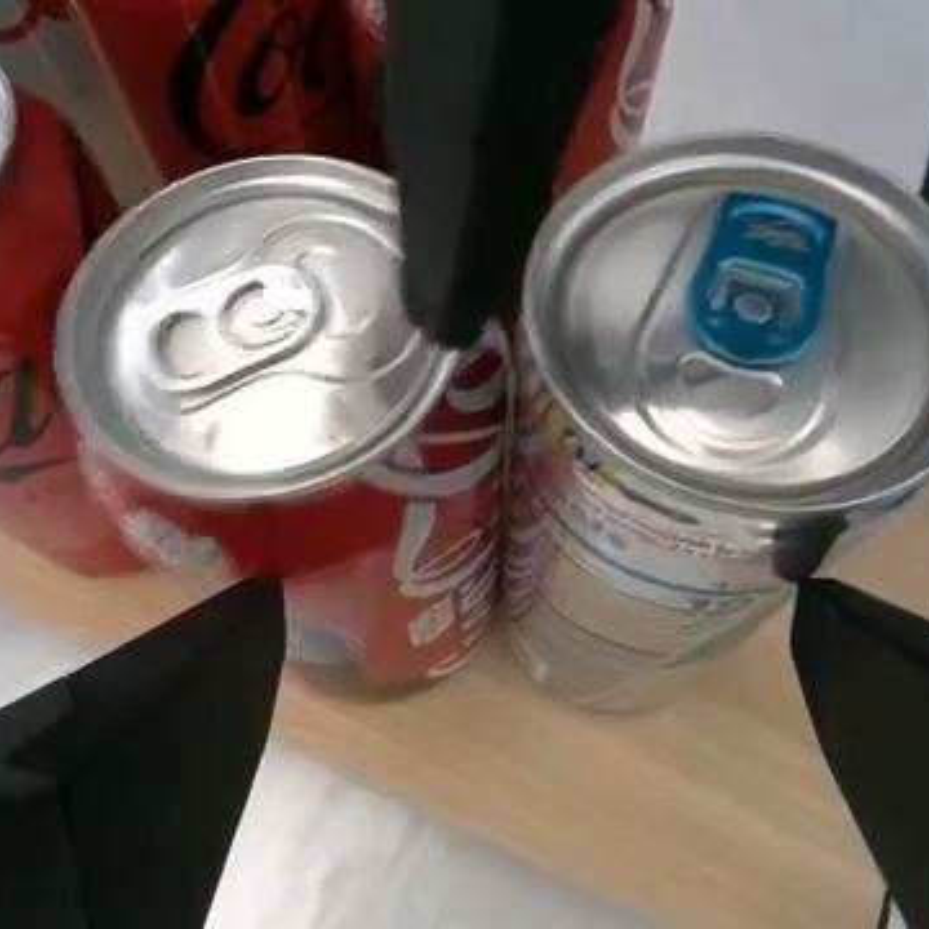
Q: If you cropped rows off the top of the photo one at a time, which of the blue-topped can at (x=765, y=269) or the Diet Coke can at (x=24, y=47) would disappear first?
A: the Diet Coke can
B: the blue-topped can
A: A
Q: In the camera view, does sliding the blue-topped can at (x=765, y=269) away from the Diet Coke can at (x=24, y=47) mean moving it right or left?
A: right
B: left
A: A
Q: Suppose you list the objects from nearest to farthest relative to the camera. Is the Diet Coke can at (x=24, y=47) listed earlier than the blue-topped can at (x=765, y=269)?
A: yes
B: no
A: B
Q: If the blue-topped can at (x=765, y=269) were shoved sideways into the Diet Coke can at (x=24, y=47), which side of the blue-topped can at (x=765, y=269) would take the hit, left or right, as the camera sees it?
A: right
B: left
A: B
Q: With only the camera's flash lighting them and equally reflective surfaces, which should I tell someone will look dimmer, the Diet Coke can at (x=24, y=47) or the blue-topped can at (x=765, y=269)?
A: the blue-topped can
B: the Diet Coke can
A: B
